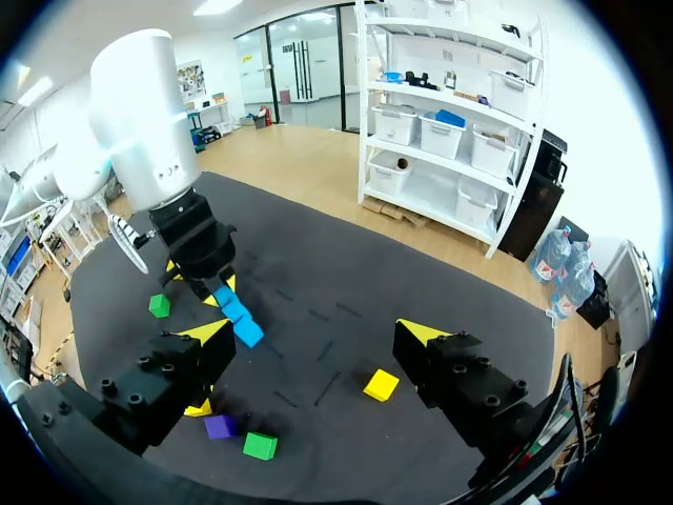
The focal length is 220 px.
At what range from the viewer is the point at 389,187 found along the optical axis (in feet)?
4.832

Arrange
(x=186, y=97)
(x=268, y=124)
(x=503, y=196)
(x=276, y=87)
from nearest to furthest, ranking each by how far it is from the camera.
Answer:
(x=503, y=196) → (x=186, y=97) → (x=276, y=87) → (x=268, y=124)

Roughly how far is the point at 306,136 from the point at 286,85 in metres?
1.061

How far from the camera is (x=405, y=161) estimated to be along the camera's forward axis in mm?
1252

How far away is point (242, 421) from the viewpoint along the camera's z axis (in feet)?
0.678

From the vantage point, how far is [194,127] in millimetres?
2815

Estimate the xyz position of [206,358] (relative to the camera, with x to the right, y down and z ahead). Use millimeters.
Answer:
(-47, 46, 73)

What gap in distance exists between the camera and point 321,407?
224 mm

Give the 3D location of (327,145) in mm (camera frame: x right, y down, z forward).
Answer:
(58, -1251, 2598)

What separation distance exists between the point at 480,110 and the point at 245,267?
4.228ft

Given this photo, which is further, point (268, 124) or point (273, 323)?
point (268, 124)

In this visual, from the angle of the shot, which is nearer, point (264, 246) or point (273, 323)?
point (273, 323)

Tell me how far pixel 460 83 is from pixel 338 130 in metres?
2.246

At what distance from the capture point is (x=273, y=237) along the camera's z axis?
45.3 centimetres

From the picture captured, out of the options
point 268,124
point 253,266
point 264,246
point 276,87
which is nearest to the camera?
point 253,266

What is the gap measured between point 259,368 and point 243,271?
0.607 feet

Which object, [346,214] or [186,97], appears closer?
[346,214]

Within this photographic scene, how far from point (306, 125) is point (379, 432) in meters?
3.776

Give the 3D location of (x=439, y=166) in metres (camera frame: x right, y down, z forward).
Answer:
(0.922, -0.626, 1.520)

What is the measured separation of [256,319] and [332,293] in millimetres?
129

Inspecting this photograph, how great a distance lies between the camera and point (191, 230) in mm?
216

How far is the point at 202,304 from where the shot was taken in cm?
34.2

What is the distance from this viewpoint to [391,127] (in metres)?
1.196
